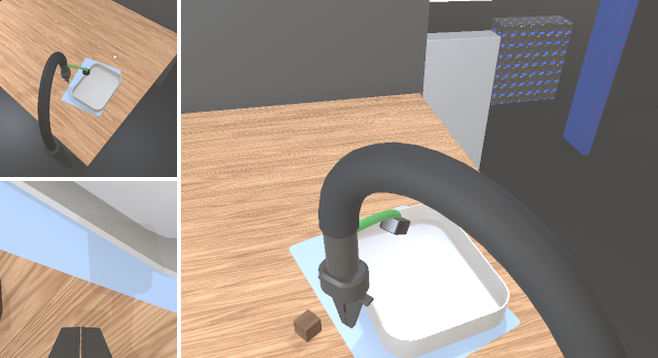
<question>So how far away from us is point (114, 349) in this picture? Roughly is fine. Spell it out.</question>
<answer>Twenty-three centimetres.</answer>
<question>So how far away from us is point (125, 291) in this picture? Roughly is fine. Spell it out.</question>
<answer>Twenty centimetres.</answer>
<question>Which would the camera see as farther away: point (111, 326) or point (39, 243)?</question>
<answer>Point (111, 326).</answer>
